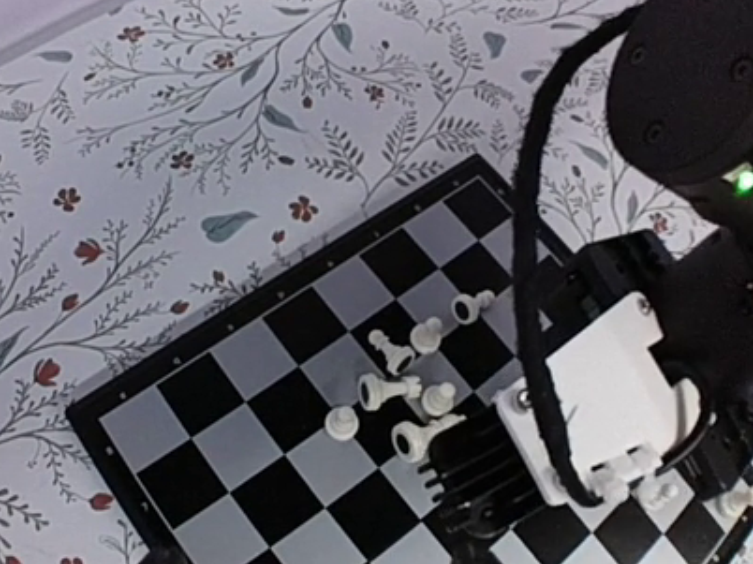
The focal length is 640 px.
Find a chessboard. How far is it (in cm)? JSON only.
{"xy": [313, 540], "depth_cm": 27.1}
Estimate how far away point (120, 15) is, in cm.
44.3
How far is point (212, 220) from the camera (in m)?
0.365
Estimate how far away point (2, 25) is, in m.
0.426
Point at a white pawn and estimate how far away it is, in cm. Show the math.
Location: (375, 390)
Endpoints: (358, 392), (420, 392)
Span in pixels = 420 - 358 = 62 px
Physical span ≈ 3.0 cm
Depth = focal length × physical span / span in pixels = 640 × 3.0 / 62 = 31.0 cm
